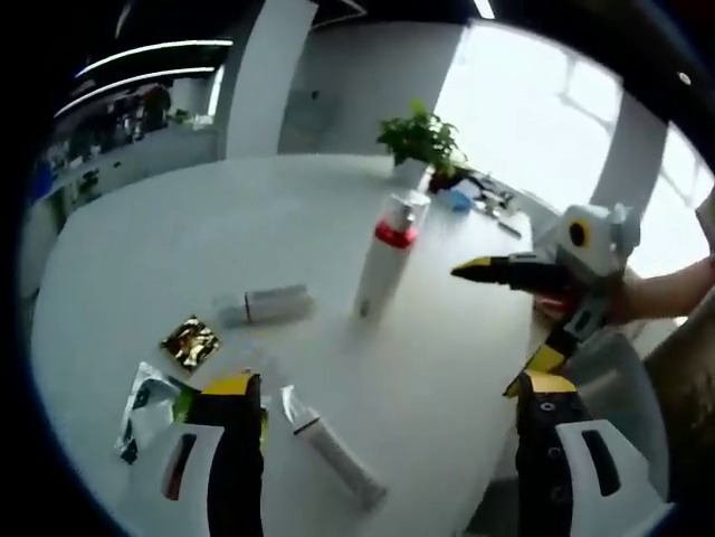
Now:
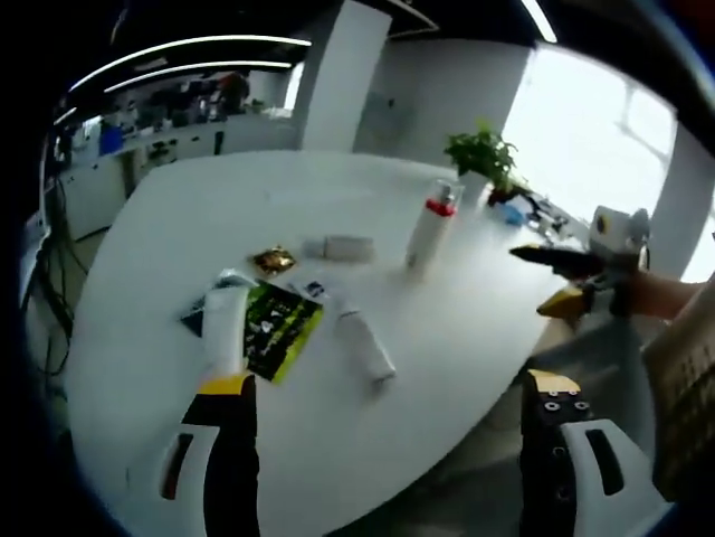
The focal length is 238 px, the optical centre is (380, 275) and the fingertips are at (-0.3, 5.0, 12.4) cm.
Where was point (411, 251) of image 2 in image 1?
[362, 296]
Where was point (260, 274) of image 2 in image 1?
[179, 370]
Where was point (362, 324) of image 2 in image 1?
[327, 439]
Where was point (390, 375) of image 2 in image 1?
[380, 494]
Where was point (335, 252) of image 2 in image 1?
[262, 313]
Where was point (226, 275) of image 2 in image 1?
[144, 380]
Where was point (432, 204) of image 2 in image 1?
[386, 233]
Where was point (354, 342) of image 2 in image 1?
[324, 461]
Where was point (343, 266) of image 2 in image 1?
[276, 331]
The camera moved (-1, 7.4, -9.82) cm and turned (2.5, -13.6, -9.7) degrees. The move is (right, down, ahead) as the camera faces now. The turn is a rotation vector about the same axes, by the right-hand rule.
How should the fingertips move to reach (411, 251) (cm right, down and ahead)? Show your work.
Match in image 1: (362, 296)
Lens distortion: small
Without the rotation = (362, 296) rotated by (-2.5, 13.6, 9.7) degrees = (414, 308)
Shift in y = 308 - 251 = 57 px
Pixels from centre = 308 - 275 = 33 px
Depth = (focal length * move down - pixels from centre * move ahead) / shift = (238 * 7.4 - 33 * (-9.82)) / 57 = (1761.2 - (-324.06)) / 57 = 2085.26 / 57 = 36.6 cm
Right of the camera = (x - centre x) * depth / focal length = (411 - 380) * 36.6 / 238 = 4.8 cm
Down from the camera = (y - centre y) * depth / focal length = (251 - 275) * 36.6 / 238 = -3.7 cm
Offset = (right, down, depth) - fingertips = (4.8, -3.7, 36.6) - (-0.3, 5.0, 12.4) = (5.1, -8.7, 24.2) cm
Between the fingers? no
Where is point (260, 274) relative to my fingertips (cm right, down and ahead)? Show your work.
Match in image 1: (179, 370)
Lens distortion: too large to triangulate
Estimated depth ~ 30.2 cm
Right of the camera ~ -16.8 cm
Down from the camera ~ -0.1 cm
Offset = (right, down, depth) - fingertips = (-16.8, -0.1, 30.2) - (-0.3, 5.0, 12.4) = (-16.5, -5.1, 17.8) cm
Between the fingers? no
